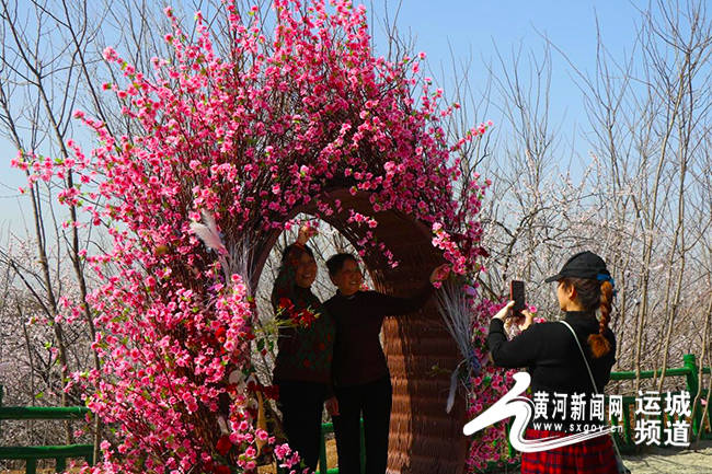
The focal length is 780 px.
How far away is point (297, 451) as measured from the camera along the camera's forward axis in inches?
138

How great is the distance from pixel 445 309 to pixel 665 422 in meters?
4.32

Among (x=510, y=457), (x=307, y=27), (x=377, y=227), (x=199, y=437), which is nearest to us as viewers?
(x=199, y=437)

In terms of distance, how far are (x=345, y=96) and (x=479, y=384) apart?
1720 mm

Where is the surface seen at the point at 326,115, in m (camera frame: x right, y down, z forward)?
(-0.14, -0.60, 3.86)

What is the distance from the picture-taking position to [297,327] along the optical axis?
3.91 m

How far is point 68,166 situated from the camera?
3.36 meters

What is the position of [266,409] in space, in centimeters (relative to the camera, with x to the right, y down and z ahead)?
(-39, 75, 338)

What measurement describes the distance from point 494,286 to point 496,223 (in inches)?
30.8

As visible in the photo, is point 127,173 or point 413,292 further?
point 413,292

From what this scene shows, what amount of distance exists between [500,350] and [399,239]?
5.88 ft

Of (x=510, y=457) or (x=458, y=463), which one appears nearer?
(x=458, y=463)

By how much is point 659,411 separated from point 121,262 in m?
5.58

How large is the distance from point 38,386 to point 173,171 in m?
6.16

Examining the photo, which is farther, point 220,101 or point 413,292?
point 413,292

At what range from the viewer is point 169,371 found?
10.6 ft

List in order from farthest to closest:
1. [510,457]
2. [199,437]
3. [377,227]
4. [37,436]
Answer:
[37,436] > [510,457] > [377,227] > [199,437]

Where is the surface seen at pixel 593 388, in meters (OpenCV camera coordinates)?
(0.88, 0.56, 2.90)

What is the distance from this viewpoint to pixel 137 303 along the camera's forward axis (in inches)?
131

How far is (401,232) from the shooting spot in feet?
15.1

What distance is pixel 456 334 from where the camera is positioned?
4.32 m

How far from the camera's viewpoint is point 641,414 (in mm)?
7750

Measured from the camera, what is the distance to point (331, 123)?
3832mm
